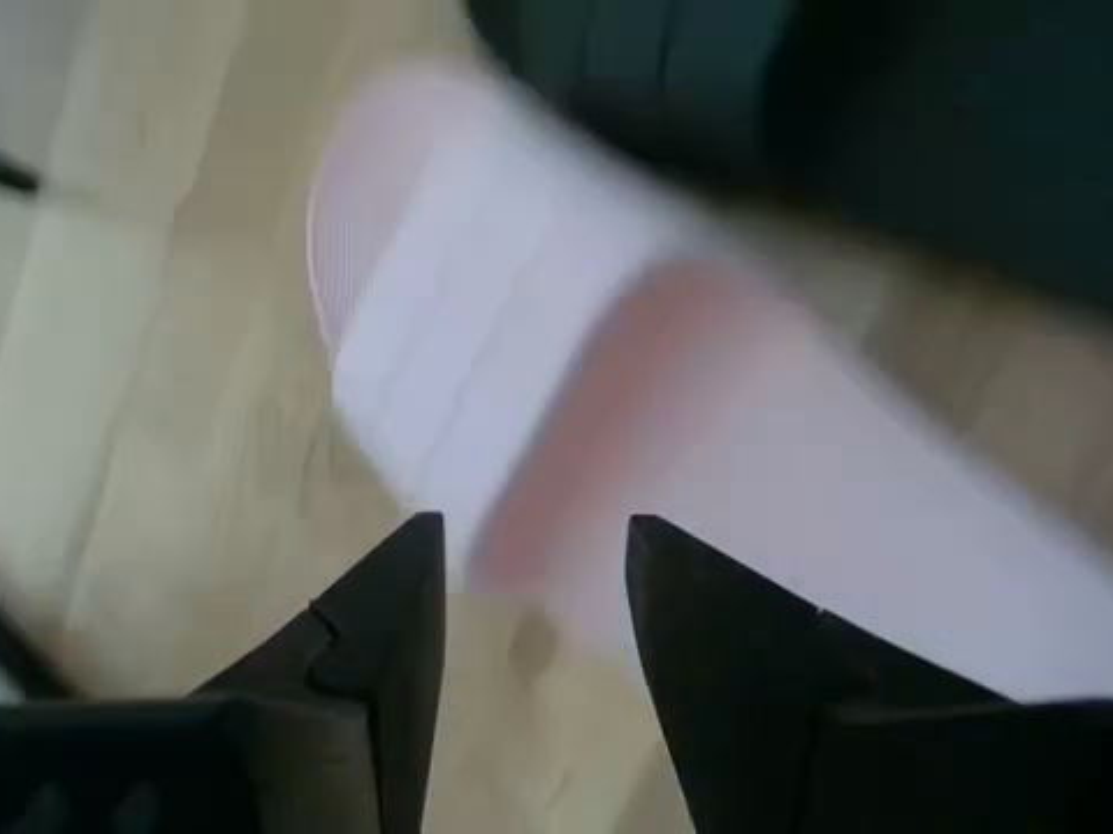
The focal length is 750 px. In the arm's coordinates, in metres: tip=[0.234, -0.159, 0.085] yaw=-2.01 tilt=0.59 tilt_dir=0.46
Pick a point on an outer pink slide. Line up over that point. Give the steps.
Outer pink slide: pixel (710, 436)
Spot straight below the gripper: (680, 501)
Offset right in the image: about 0.007 m
Offset up in the image: about 0.016 m
Image right, in the arm's axes = (cos(yaw), sin(yaw)) = (cos(-2.01), sin(-2.01)) = (-0.425, -0.905)
Image up, in the arm's axes = (-sin(yaw), cos(yaw)) = (0.905, -0.425)
Move = offset right * image right + offset up * image up = 0.007 * (-0.425, -0.905) + 0.016 * (0.905, -0.425) = (0.012, -0.013) m
Goal = tip + move = (0.234, -0.159) + (0.012, -0.013) = (0.246, -0.172) m
Distance to move = sqrt(0.012^2 + (-0.013)^2) = 0.018 m
Lined up before the move (within 0.02 m)? 0.018 < 0.02, so yes
